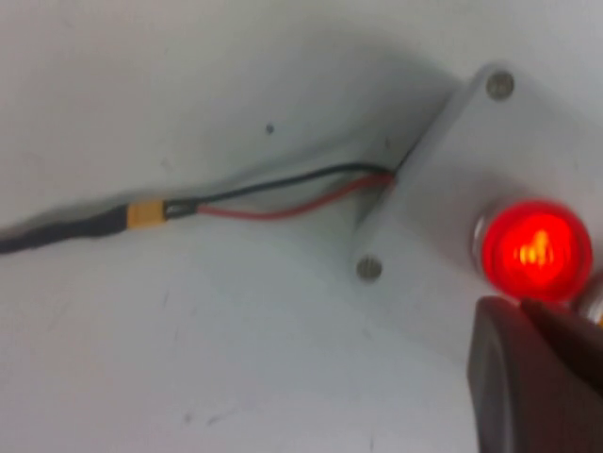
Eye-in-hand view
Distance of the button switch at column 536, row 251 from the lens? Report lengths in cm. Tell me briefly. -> Approximately 13.7 cm.
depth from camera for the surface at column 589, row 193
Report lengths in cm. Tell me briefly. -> Its depth is about 14.8 cm.
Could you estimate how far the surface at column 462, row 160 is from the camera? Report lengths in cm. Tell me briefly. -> I'd say 15.1 cm.
